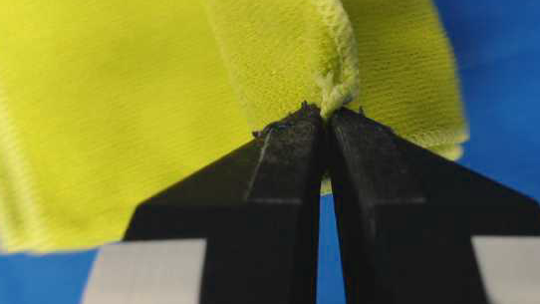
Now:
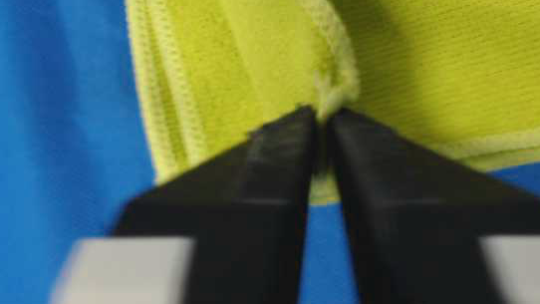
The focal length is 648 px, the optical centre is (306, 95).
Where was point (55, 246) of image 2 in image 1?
out of view
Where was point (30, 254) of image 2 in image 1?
out of view
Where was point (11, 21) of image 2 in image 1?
out of view
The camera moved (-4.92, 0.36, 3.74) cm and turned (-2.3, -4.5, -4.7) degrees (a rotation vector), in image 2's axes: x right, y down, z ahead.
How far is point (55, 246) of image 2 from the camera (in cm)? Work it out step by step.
Match in image 1: out of view, so can't triangulate
Estimated depth ≈ 21.3 cm
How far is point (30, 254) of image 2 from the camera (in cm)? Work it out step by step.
Match in image 1: out of view, so can't triangulate
Estimated depth ≈ 21.4 cm
